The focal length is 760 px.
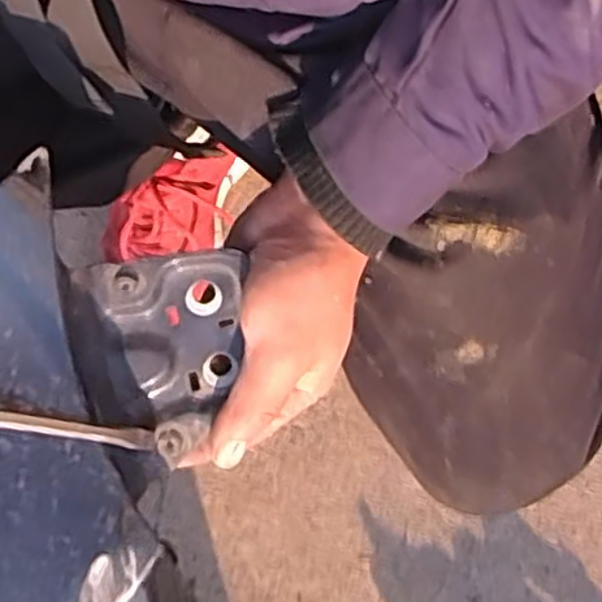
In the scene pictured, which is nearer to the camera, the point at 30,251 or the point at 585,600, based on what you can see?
the point at 30,251

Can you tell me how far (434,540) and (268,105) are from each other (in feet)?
1.477

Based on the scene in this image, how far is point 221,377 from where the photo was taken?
1.352ft

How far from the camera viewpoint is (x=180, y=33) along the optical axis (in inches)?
15.70

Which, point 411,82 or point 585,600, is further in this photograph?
point 585,600

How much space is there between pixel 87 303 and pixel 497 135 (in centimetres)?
21.7

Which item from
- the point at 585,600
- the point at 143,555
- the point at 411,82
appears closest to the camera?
the point at 411,82

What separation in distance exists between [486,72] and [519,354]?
16.4 cm

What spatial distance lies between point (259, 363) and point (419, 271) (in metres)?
0.102

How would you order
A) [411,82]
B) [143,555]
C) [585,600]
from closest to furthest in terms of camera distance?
[411,82]
[143,555]
[585,600]

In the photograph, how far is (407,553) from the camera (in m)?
0.705

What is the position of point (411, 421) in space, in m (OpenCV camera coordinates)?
(0.068, 0.070, 0.459)

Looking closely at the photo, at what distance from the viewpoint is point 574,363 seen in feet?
1.420

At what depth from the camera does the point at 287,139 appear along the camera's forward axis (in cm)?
40.0

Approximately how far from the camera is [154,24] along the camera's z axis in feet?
1.300

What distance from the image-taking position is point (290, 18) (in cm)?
41.7

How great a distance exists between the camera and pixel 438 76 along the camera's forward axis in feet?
1.134

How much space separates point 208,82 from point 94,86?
65 mm

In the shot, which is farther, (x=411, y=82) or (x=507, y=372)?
(x=507, y=372)

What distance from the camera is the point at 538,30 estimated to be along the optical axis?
1.063 feet

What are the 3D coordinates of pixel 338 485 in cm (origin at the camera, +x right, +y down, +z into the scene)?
(4.0, 16.4, 72.6)

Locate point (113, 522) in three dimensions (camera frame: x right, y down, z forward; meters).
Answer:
(-0.080, 0.097, 0.386)

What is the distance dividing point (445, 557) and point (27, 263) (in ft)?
1.582
